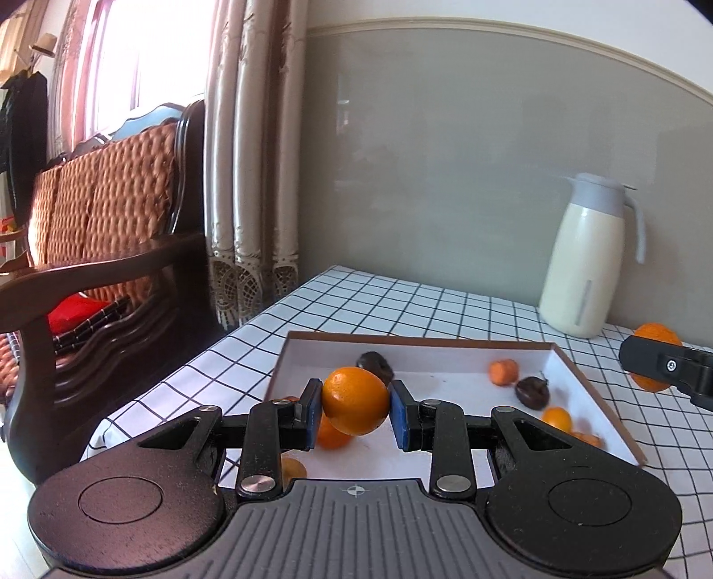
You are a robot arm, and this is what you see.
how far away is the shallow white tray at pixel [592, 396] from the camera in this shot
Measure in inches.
11.2 inches
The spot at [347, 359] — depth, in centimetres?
37.1 centimetres
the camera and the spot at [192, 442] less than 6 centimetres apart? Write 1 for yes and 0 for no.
0
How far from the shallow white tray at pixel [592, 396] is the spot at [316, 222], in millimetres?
627 millimetres
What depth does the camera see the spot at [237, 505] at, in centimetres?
5.5 centimetres
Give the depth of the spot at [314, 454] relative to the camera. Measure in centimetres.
26.1 centimetres
